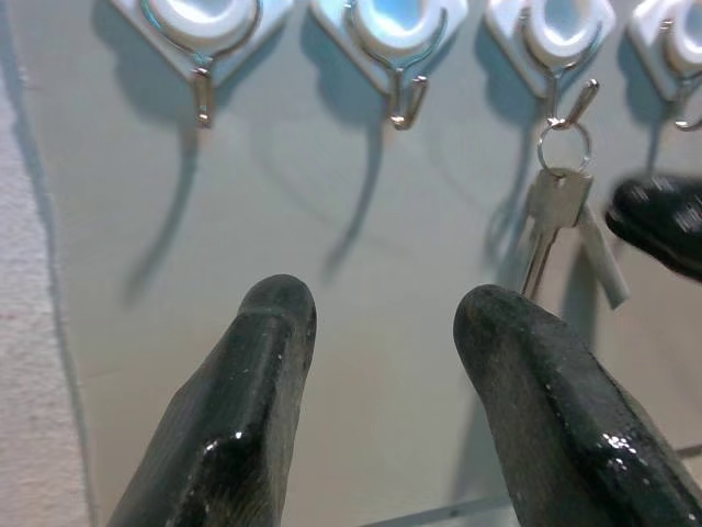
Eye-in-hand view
From where the picture was taken, the surface at (0, 237) is about 13.3 centimeters away.
As far as I can tell, the surface at (291, 174) is 15.0 centimeters from the camera.
From the viewpoint, the surface at (357, 303) is farther than the surface at (90, 20) by approximately 3.9 centimeters.
The surface at (291, 259) has a depth from the camera of 15.6 centimeters.
Looking through the camera, the surface at (381, 74) is about 14.8 centimeters away.
